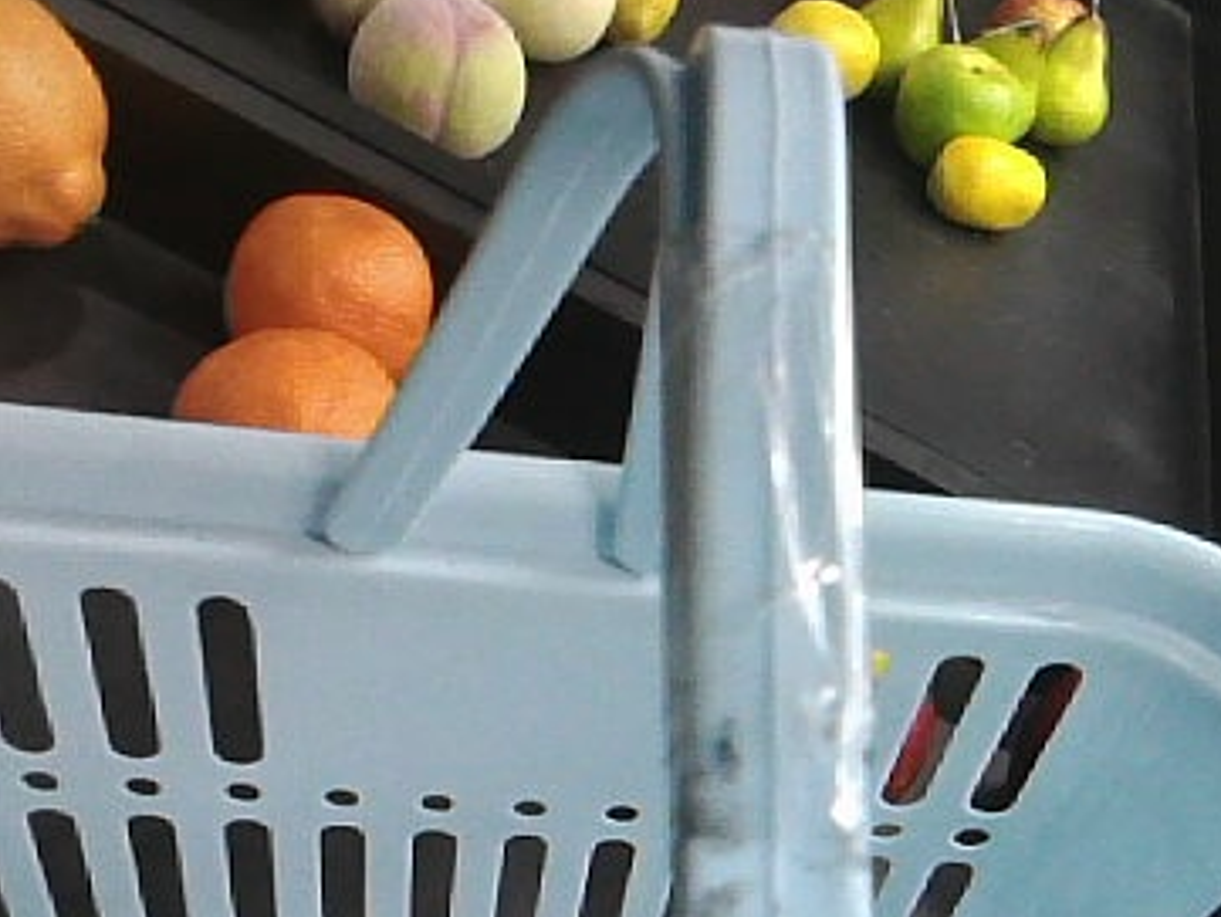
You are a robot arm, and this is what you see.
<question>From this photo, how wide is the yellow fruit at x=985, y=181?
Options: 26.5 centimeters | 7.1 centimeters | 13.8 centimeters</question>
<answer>7.1 centimeters</answer>
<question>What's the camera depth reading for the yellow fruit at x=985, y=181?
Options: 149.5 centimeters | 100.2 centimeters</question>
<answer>100.2 centimeters</answer>
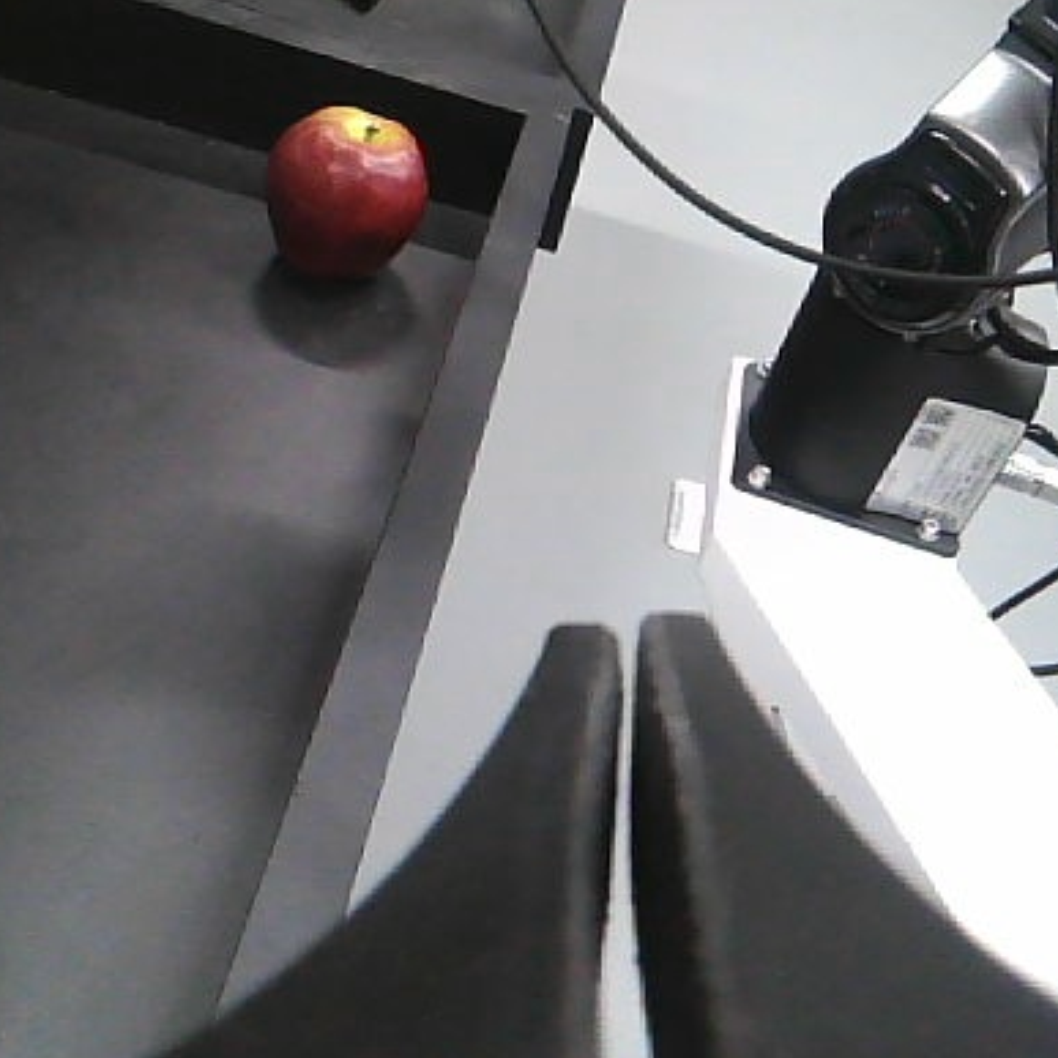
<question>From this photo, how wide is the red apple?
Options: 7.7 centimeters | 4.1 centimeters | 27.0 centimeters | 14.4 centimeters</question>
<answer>7.7 centimeters</answer>
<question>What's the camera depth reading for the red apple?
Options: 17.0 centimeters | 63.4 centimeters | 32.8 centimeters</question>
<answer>63.4 centimeters</answer>
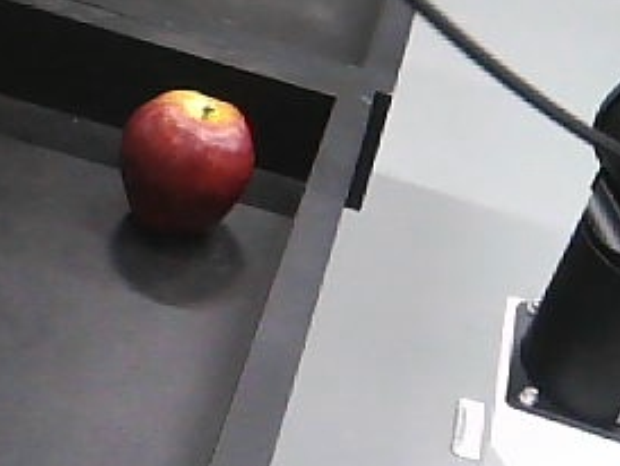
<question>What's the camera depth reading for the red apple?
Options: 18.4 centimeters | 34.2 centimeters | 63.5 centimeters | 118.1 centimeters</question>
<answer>63.5 centimeters</answer>
